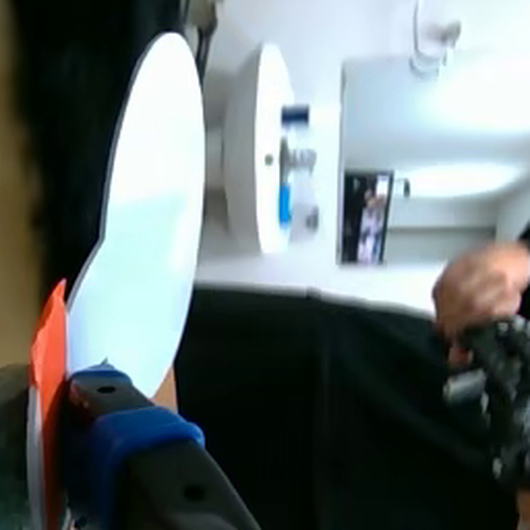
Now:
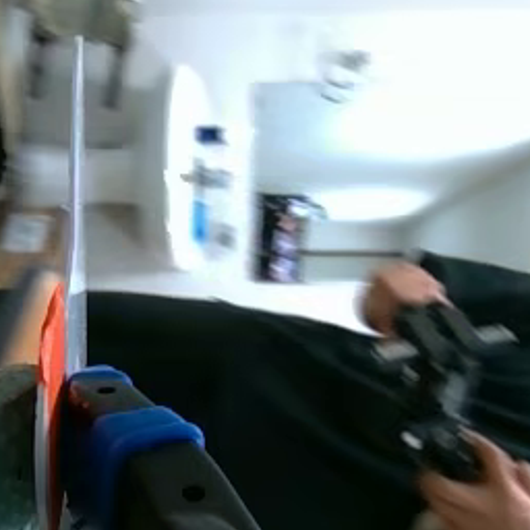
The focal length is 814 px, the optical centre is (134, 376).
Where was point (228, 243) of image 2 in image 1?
[312, 224]
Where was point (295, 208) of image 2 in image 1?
[381, 186]
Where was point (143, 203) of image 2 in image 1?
[230, 189]
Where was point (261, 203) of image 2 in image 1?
[346, 182]
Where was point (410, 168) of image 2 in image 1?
[505, 140]
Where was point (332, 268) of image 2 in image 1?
[420, 247]
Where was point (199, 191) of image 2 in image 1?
[285, 173]
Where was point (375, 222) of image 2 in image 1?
[467, 197]
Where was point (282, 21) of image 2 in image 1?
out of view
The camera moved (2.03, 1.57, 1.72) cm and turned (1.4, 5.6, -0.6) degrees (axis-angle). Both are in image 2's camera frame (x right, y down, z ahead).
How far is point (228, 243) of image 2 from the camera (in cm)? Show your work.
Same point in image 1: (312, 224)
Lens distortion: small
Without the rotation = (312, 224) rotated by (-1.4, -5.6, 0.6) degrees = (231, 248)
Parallax in y = 248 − 243 = 5 px, too small to triangulate
Depth ≈ 238.1 cm
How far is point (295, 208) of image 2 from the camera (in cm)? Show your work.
Same point in image 1: (381, 186)
Lens distortion: small
Without the rotation = (381, 186) rotated by (-1.4, -5.6, 0.6) degrees = (297, 213)
Parallax in y = 213 − 208 = 5 px, too small to triangulate
Depth ≈ 254.6 cm
